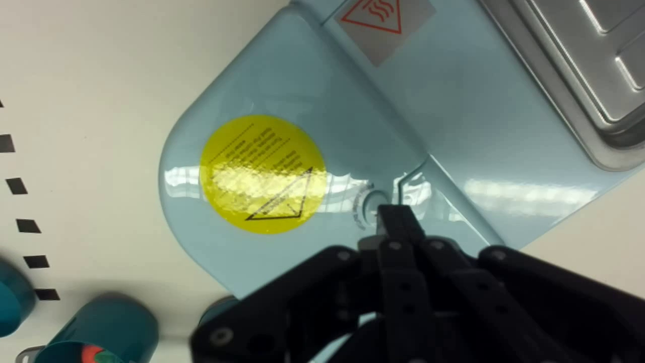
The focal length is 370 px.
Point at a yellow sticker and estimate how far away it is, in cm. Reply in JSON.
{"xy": [262, 173], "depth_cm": 18.8}
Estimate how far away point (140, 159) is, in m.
0.40
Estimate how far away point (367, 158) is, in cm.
18.3
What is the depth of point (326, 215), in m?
0.20
